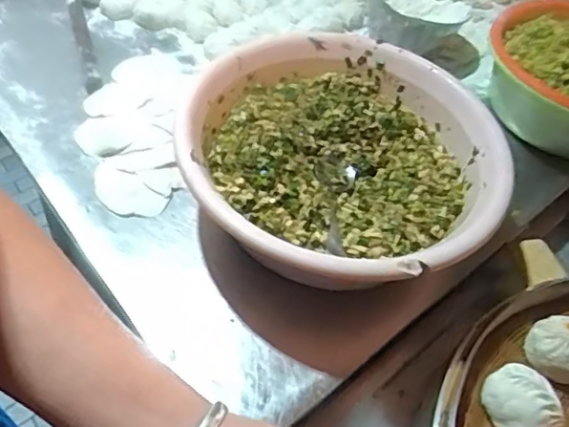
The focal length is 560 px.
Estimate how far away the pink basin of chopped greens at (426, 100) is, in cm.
63.3
